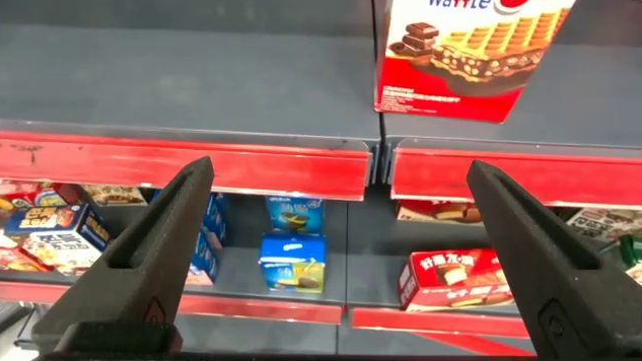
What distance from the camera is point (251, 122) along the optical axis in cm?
26.2

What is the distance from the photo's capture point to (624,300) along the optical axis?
6.9 cm

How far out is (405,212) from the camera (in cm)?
67.8

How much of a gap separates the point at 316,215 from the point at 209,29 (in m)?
0.370

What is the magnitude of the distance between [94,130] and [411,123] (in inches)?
9.81

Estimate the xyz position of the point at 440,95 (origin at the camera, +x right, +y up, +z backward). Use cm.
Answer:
(8.8, 6.2, -24.2)

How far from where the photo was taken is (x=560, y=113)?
261 millimetres

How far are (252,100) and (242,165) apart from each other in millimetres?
59

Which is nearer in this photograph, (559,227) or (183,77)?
(559,227)

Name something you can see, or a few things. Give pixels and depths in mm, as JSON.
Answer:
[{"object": "wafer box", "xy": [462, 53], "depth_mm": 212}]

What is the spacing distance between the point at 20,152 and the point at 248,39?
0.217 metres

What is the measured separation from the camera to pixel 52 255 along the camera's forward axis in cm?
55.6

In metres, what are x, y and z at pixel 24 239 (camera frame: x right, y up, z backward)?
(-0.475, -0.095, -0.522)

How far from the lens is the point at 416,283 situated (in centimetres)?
52.7

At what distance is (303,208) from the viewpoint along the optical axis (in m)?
0.599

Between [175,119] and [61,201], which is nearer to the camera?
[175,119]

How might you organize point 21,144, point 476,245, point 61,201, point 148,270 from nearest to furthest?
point 148,270
point 21,144
point 61,201
point 476,245

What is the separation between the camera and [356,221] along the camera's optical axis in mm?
699
